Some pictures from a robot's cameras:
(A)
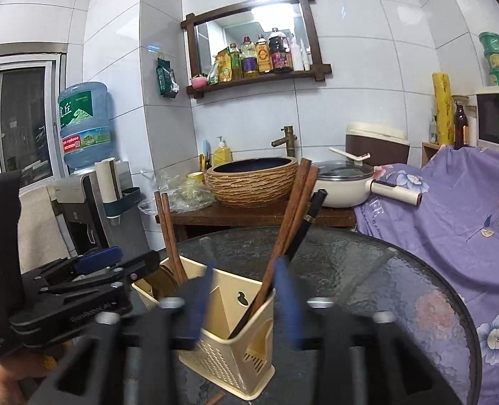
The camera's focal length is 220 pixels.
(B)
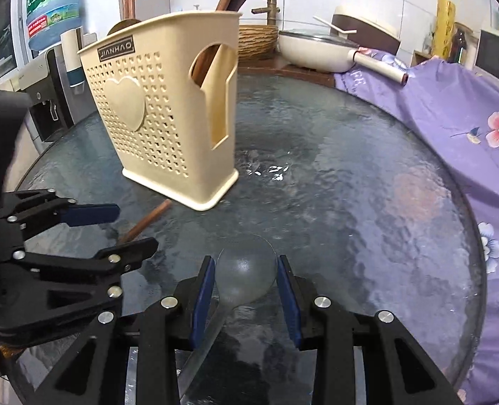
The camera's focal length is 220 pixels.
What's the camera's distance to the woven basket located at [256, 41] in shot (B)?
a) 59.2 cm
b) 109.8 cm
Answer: a) 59.2 cm
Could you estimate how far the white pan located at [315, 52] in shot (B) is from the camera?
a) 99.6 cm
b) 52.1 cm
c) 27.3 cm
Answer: b) 52.1 cm
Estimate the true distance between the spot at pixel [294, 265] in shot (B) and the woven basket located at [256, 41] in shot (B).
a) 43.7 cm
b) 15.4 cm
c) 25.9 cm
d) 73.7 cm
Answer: d) 73.7 cm
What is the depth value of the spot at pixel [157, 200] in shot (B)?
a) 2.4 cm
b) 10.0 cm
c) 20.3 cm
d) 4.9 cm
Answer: c) 20.3 cm
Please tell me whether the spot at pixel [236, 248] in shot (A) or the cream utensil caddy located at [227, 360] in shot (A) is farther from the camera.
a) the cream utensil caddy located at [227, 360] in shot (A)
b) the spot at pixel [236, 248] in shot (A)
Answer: b) the spot at pixel [236, 248] in shot (A)
